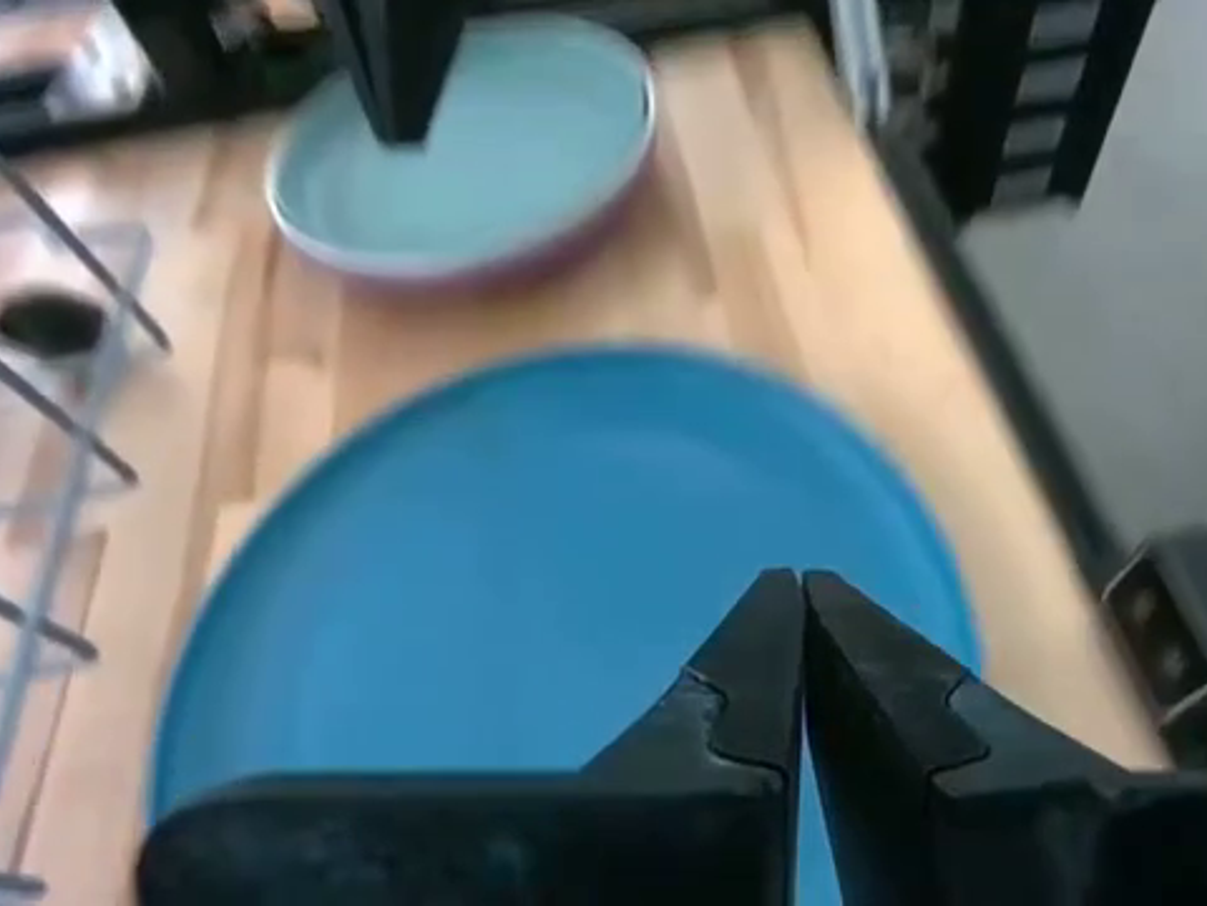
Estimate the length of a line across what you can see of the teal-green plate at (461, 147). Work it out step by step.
Physical span ≈ 18.9 cm
Edges: (280, 228), (651, 86)
Span in the image = √((651 - 280)² + (228 - 86)²) = 397 px
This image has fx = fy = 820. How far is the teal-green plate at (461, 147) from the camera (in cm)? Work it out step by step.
Distance from the camera = focal length × physical span / span in the image = 820 × 18.9 / 397 = 39.0 cm
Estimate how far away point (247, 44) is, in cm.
46.4
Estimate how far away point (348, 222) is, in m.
0.398
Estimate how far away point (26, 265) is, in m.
0.410
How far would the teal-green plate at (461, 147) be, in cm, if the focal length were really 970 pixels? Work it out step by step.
Distance from the camera = focal length × physical span / span in the image = 970 × 18.9 / 397 = 46.2 cm
